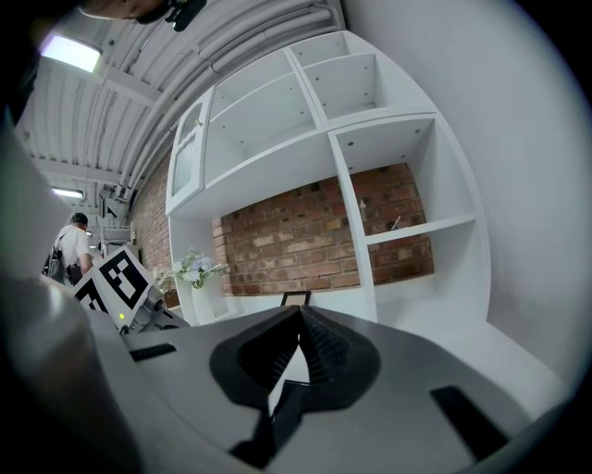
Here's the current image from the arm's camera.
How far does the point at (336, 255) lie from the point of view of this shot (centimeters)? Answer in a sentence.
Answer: The point at (336, 255) has a depth from the camera of 54.4 cm.
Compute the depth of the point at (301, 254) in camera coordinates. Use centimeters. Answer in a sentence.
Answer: In this image, the depth of the point at (301, 254) is roughly 59.6 cm.
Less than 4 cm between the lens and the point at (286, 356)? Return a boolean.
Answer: false
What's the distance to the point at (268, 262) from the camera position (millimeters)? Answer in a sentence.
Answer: The point at (268, 262) is at a depth of 652 mm.
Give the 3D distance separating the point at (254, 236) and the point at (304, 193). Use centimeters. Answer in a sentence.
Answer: The point at (304, 193) lies at a distance from the point at (254, 236) of about 32.2 cm.
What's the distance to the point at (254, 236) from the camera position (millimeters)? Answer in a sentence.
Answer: Along the camera's viewing axis, the point at (254, 236) is 680 mm out.
